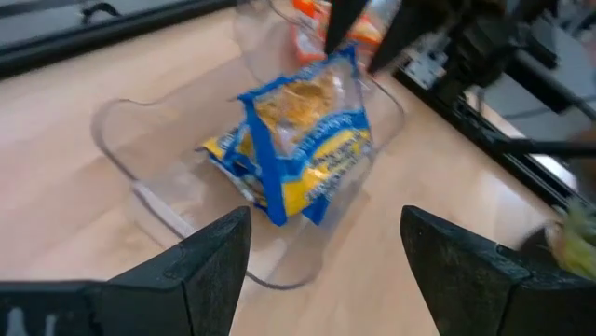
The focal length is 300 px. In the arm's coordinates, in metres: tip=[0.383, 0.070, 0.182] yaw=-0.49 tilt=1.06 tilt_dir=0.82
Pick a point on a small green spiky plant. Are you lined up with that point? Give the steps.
Small green spiky plant: pixel (572, 234)
Where the gripper would land if lowered straight down: (219, 321)
Gap right in the image ≈ 0.414 m
Gap up in the image ≈ 0.118 m
Image right, in the arm's axes = (cos(yaw), sin(yaw)) = (cos(-0.49), sin(-0.49)) = (0.882, -0.471)
Image up, in the arm's axes = (-sin(yaw), cos(yaw)) = (0.471, 0.882)
Move = gap right × image right + gap up × image up = 0.414 × (0.882, -0.471) + 0.118 × (0.471, 0.882) = (0.421, -0.091) m
New position = tip + move = (0.383, 0.070) + (0.421, -0.091) = (0.804, -0.021) m
Length of the move = √(0.421² + (-0.091)²) = 0.431 m
Lined up (within 0.02 m)? 0.431 ≥ 0.02, so no
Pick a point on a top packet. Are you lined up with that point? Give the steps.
Top packet: pixel (307, 121)
Where the gripper would land if lowered straight down: (219, 321)
Gap right in the image ≈ 0.028 m
Gap up in the image ≈ 0.139 m
Image right, in the arm's axes = (cos(yaw), sin(yaw)) = (cos(-0.49), sin(-0.49)) = (0.882, -0.471)
Image up, in the arm's axes = (-sin(yaw), cos(yaw)) = (0.471, 0.882)
Move = gap right × image right + gap up × image up = 0.028 × (0.882, -0.471) + 0.139 × (0.471, 0.882) = (0.090, 0.109) m
New position = tip + move = (0.383, 0.070) + (0.090, 0.109) = (0.473, 0.179) m
Length of the move = √(0.090² + 0.109²) = 0.141 m
Lined up (within 0.02 m)? 0.141 ≥ 0.02, so no
